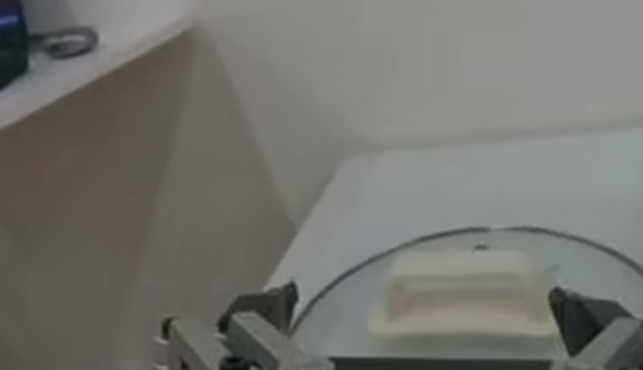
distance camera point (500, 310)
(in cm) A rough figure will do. about 42 cm
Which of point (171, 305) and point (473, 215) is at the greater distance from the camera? point (171, 305)
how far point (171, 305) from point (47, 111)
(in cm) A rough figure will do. about 33 cm
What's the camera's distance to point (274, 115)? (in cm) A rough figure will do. about 82 cm
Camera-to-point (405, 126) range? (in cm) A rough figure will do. about 76 cm
